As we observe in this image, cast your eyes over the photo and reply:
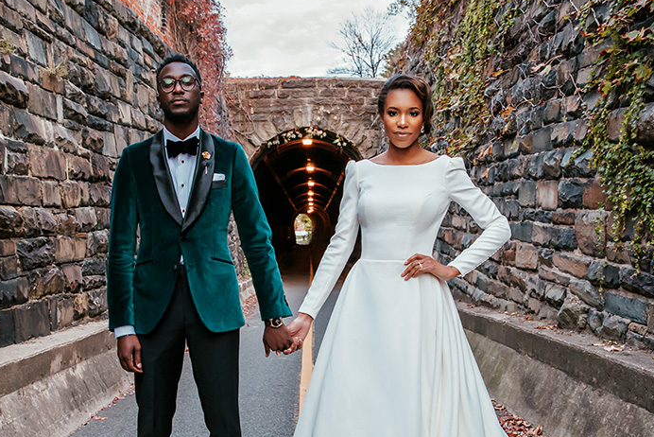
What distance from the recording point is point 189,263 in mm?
2898

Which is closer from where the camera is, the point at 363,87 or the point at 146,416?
the point at 146,416

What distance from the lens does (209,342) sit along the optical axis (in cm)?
290

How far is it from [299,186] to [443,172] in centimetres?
3404

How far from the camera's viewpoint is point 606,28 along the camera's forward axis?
4.74 metres

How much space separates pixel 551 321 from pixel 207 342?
379 cm

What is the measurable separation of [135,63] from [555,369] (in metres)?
6.63

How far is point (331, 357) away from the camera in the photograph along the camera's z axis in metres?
2.88

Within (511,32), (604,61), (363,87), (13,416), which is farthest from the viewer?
(363,87)

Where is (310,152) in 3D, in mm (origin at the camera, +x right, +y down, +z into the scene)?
(-666, -2521, 26433)

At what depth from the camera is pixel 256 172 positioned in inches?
866

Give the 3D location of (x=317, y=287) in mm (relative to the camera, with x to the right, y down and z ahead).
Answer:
(-47, 317, 3061)

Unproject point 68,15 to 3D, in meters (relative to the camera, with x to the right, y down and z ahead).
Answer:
(-2.59, -2.01, 6.80)

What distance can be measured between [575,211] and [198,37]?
9.15 metres

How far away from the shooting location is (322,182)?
34248 mm

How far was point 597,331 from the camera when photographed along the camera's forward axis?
192 inches

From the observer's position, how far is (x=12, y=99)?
5424 mm

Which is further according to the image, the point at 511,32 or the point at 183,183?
the point at 511,32

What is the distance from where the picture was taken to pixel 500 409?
5532 millimetres

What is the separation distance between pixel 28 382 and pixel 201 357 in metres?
2.25

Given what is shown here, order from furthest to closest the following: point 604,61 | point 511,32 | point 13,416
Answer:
point 511,32, point 604,61, point 13,416

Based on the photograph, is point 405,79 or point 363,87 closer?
point 405,79

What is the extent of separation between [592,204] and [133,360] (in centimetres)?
363
